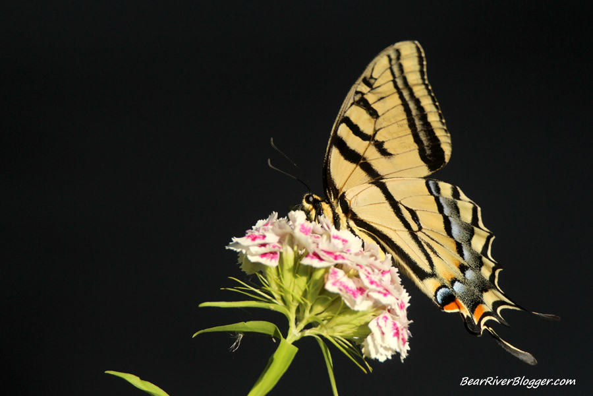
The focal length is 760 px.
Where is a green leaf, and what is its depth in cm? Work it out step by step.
Pixel: (248, 329)
Edge pixels: (194, 334), (279, 329)
Size in pixels = √((279 - 194)² + (334 - 329)²) = 85 px
True size ≈ 1.6 cm
Depth = focal length · true size / size in pixels = 760 · 1.6 / 85 = 14.3 cm
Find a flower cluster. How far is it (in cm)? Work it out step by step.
Pixel: (337, 278)
Edge pixels: (257, 222), (409, 334)
Size in pixels = √((409 - 257)² + (334 - 222)²) = 189 px
True size ≈ 3.6 cm
Depth = focal length · true size / size in pixels = 760 · 3.6 / 189 = 14.5 cm
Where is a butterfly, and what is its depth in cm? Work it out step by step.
Pixel: (407, 199)
Edge pixels: (357, 80), (528, 363)
Size in pixels = √((528 - 357)² + (363 - 80)²) = 331 px
True size ≈ 8.1 cm
Depth = focal length · true size / size in pixels = 760 · 8.1 / 331 = 18.6 cm
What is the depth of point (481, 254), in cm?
18.7
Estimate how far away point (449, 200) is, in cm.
19.2
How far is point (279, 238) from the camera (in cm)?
14.8
